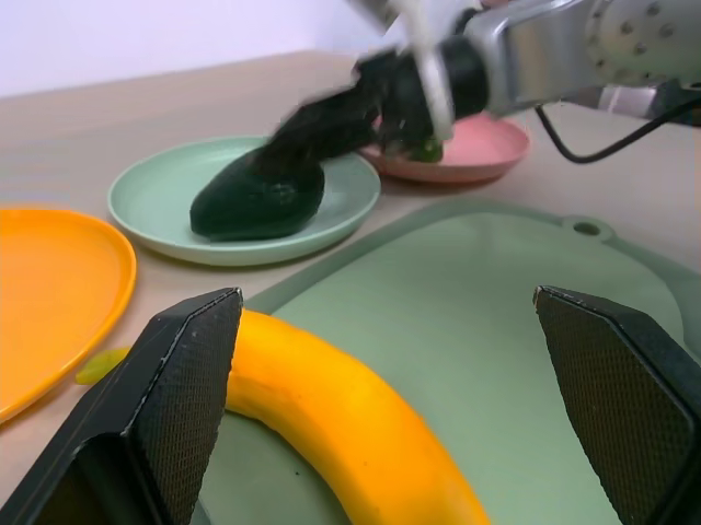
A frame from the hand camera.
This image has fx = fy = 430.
camera to the spot at <524, 208> distance pls
Use mm. Reply in plain English.

Roughly 312 millimeters from the viewpoint.

Range to the spot at <329, 229> in mm? Reply in plain English.

The depth is 281 millimeters.

How far is the spot at <79, 225> from me, looking through this camera in mm? Reply in plain English.

The spot at <79, 225> sits about 254 millimeters away.

Could you figure out which of the spot at <359, 485> and the spot at <446, 225> is farther away? Reply in plain English.

The spot at <446, 225>, I'd say.

distance camera the spot at <181, 382>
Use mm. Reply in plain English.

It's about 69 millimeters away.

Guess how far the spot at <31, 450> is from the lens. Use mm. Reply in plain English.

154 millimeters, roughly.

Find the distance between the spot at <446, 225> and the spot at <329, 229>. Use mm. Reply in plain English.

approx 77 millimeters

